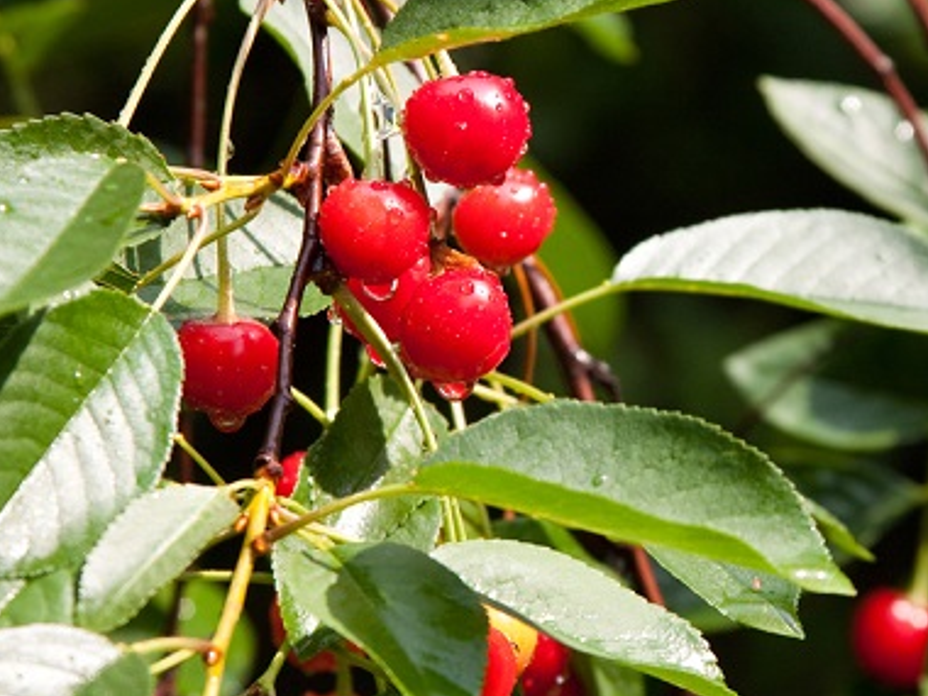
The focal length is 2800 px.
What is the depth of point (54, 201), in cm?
39.1
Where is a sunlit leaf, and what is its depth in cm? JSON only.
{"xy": [636, 484], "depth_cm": 39.9}
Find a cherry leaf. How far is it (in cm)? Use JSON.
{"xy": [821, 269], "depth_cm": 49.7}
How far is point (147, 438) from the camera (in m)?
0.400
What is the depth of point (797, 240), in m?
0.500
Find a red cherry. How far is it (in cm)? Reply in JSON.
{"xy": [467, 128], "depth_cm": 42.2}
